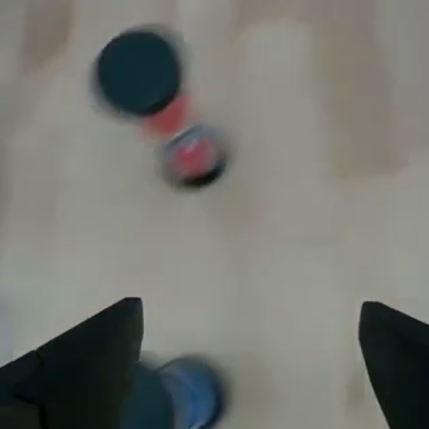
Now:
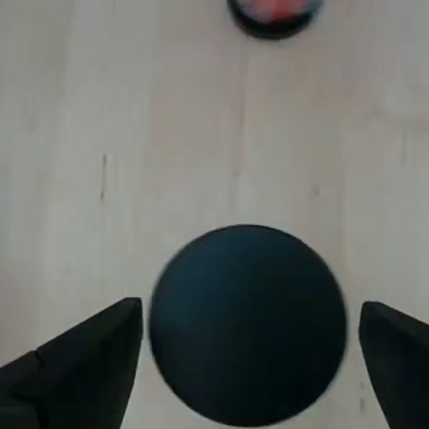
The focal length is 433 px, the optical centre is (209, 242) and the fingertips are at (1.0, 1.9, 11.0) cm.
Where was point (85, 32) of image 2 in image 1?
[70, 200]
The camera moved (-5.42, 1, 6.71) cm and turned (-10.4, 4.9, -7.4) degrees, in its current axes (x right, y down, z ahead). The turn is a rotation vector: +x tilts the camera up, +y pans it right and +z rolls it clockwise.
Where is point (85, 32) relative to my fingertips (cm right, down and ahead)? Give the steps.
Match in image 1: (70, 200)
Lens distortion: small
Without the rotation = (70, 200) rotated by (10.4, -4.9, 7.4) degrees = (34, 94)
Shift in y = 94 - 32 = 62 px
Pixels from centre = 94 - 242 = -148 px
Depth = (focal length * move down - pixels from centre * move ahead) / shift = (433 * 1 - (-148) * 6.71) / 62 = (433 - (-993.08)) / 62 = 1426.08 / 62 = 23.0 cm
Right of the camera = (x - centre x) * depth / focal length = (85 - 209) * 23.0 / 433 = -6.6 cm
Down from the camera = (y - centre y) * depth / focal length = (32 - 242) * 23.0 / 433 = -11.2 cm
Offset = (right, down, depth) - fingertips = (-6.6, -11.2, 23.0) - (1.0, 1.9, 11.0) = (-7.6, -13.1, 12.0) cm
Is that point where the fingertips would close? no
